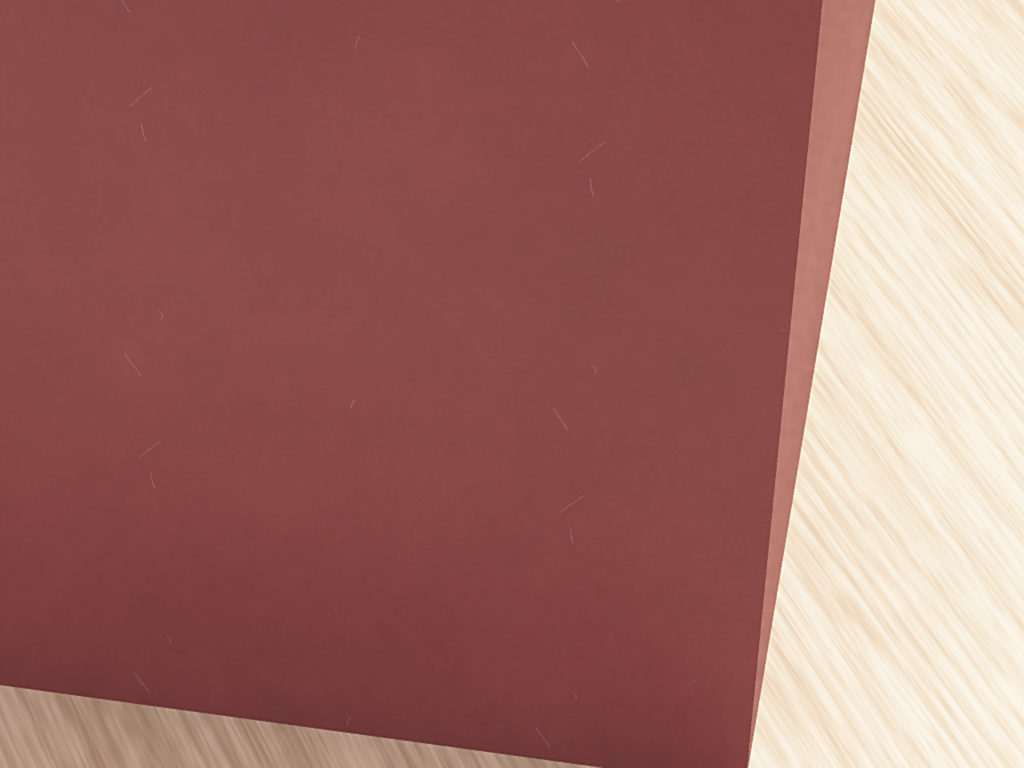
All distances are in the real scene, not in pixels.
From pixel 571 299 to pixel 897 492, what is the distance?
0.454 feet

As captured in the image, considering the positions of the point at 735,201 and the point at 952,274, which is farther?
the point at 952,274

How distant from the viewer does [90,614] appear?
26.75 inches

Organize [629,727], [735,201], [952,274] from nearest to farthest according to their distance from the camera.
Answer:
[735,201], [629,727], [952,274]

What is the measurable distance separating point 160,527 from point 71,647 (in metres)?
0.034

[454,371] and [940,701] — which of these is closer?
[454,371]

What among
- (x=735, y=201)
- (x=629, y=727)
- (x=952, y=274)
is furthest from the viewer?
(x=952, y=274)

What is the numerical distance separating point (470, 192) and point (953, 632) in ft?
0.489

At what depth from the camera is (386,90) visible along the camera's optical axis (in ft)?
1.981

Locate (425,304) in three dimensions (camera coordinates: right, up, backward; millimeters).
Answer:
(-13, 12, -628)

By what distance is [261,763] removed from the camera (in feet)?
2.232

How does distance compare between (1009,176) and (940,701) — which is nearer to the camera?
(940,701)

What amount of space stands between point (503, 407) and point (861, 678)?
101 mm

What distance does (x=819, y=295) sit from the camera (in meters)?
0.742

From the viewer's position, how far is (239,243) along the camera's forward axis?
626 mm

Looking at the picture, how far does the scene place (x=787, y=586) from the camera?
72.0 centimetres

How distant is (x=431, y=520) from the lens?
0.655 m

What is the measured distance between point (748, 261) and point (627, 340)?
25mm

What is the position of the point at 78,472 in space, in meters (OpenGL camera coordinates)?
(-0.071, -0.014, -0.660)

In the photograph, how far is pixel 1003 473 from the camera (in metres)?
0.747

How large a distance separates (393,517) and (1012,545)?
0.438ft

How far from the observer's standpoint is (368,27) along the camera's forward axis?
0.597 m

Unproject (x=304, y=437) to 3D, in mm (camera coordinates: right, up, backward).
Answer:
(-33, -9, -648)
